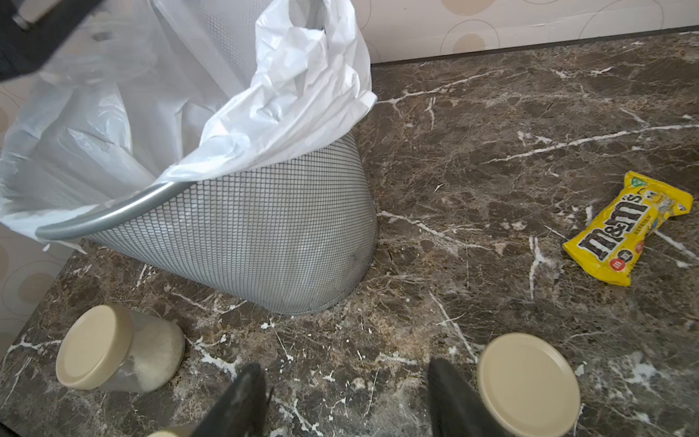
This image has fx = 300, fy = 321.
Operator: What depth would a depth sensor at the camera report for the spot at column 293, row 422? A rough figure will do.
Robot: The image puts the spot at column 293, row 422 at a depth of 34 centimetres.
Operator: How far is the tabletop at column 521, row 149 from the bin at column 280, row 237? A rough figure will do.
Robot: The direct distance between the tabletop at column 521, row 149 and the bin at column 280, row 237 works out to 35 centimetres.
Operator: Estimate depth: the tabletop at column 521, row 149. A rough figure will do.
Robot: The distance between the lens and the tabletop at column 521, row 149 is 41 centimetres.
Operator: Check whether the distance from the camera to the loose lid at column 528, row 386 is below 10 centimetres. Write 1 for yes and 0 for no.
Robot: 0
